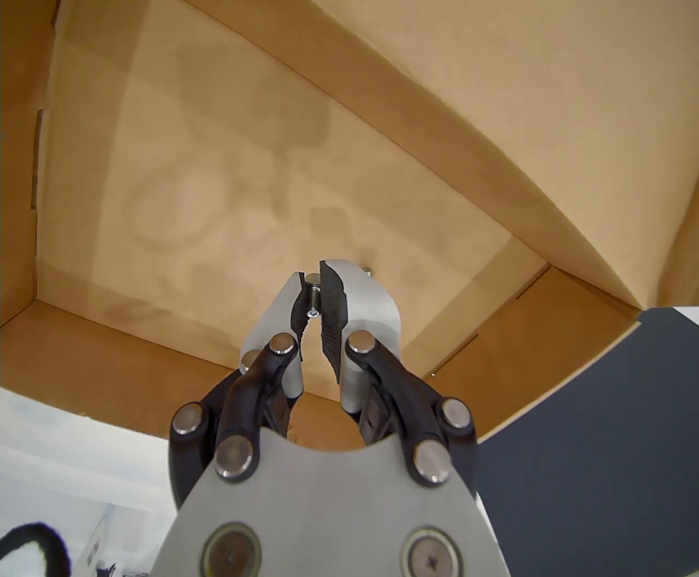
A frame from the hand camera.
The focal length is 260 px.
How much farther from the camera is the point at (164, 346) than the point at (407, 104)?
Answer: The gap is 117 millimeters.
Find the distance between the point at (52, 338) and the camera.
Answer: The camera is 162 millimeters from the point at (52, 338).
Between the point at (543, 366) and the point at (164, 346), how far is it?
Answer: 268 millimeters or so.
The point at (543, 366) is how far from the camera?
Answer: I'd estimate 161 millimeters.
